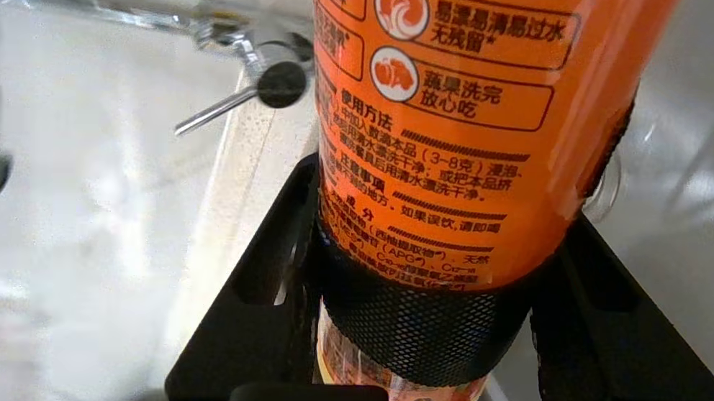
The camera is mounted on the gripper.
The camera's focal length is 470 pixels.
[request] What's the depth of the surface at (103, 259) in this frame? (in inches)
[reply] 24.4 inches
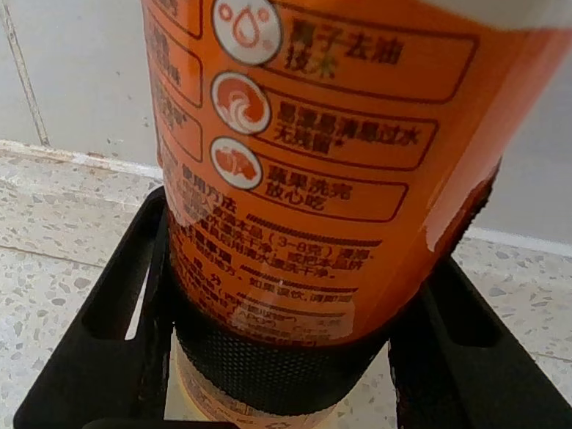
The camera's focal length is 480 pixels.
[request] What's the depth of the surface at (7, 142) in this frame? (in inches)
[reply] 6.2 inches
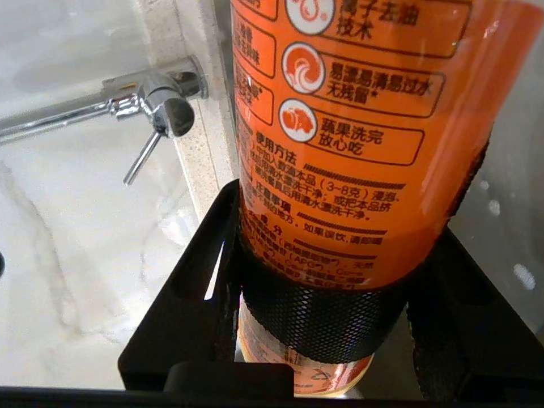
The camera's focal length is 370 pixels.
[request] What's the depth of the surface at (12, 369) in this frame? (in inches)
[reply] 25.7 inches
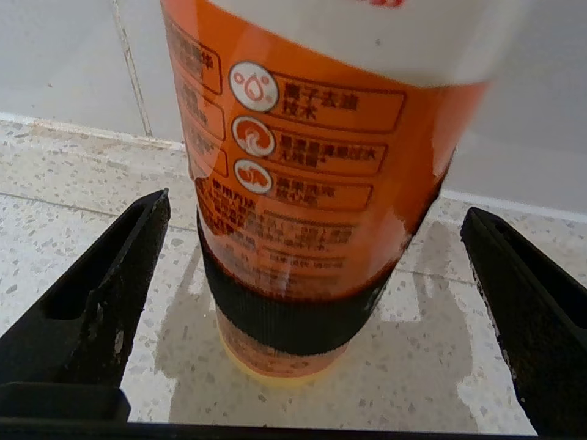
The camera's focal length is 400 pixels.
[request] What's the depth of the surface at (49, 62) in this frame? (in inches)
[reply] 6.2 inches
